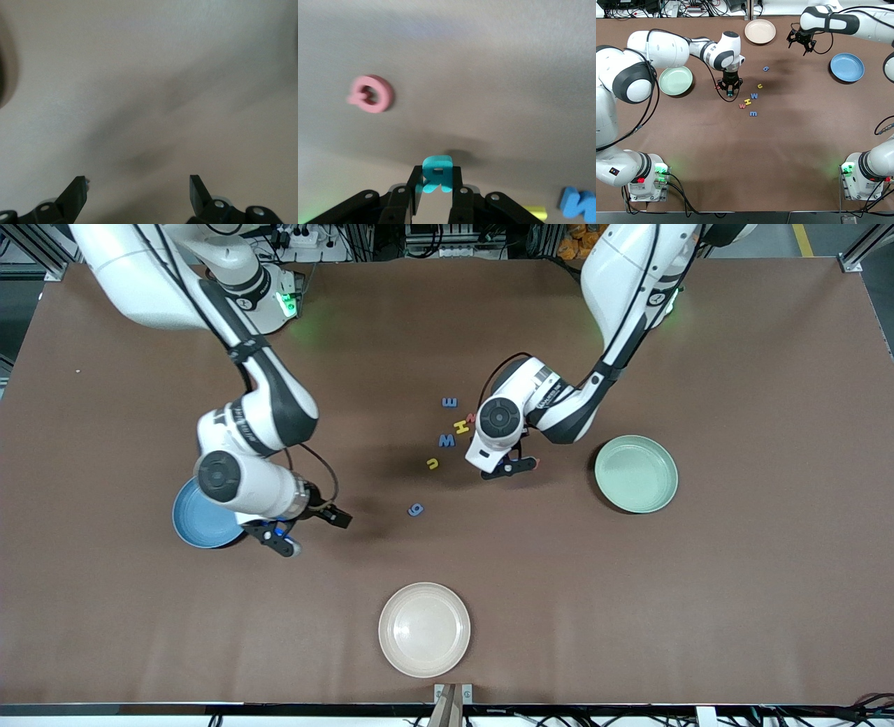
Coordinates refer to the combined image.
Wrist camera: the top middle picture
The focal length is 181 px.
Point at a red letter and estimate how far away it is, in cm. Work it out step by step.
Position in the image: (370, 93)
Endpoints: (353, 84), (391, 103)
Size in the image = √((391 - 353)² + (103 - 84)²) = 42 px
Physical size ≈ 3.4 cm
Depth = focal length · physical size / size in the image = 181 · 3.4 / 42 = 14.7 cm
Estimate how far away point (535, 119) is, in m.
0.14
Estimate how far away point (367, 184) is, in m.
0.21
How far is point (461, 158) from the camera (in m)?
0.17
